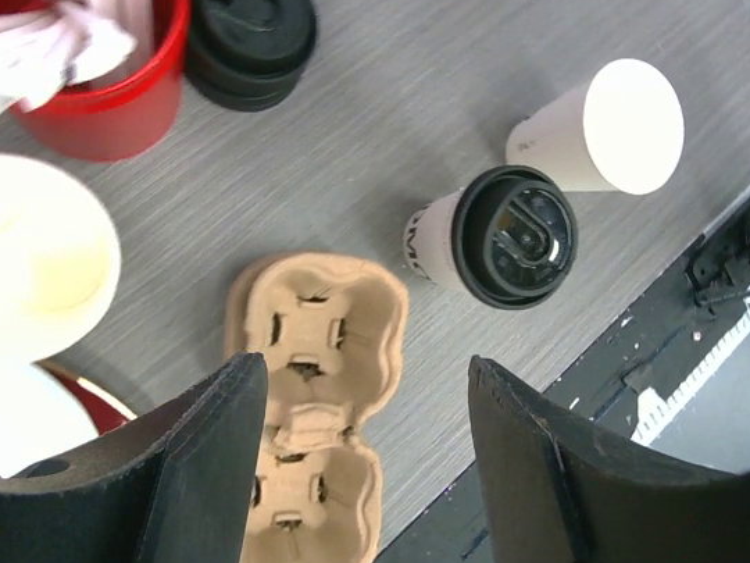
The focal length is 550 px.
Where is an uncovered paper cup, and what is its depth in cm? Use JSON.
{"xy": [25, 243], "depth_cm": 32.3}
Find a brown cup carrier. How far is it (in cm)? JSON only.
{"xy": [325, 316], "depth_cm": 37.0}
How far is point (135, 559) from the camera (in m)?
0.068
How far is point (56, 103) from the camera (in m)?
0.216
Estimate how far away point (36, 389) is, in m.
0.309
